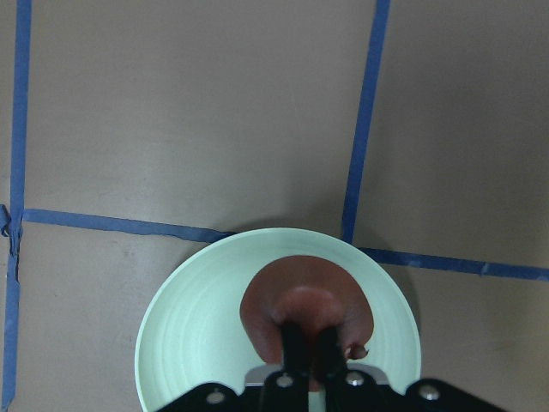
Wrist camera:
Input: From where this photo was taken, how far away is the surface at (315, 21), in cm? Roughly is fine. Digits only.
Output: 27
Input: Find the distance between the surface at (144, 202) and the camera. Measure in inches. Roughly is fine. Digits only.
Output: 11
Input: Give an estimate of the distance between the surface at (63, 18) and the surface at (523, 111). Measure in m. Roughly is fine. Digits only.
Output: 0.33
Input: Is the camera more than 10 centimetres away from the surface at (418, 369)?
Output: yes
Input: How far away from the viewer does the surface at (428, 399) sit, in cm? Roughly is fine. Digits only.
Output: 10
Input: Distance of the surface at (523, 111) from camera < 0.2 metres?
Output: no
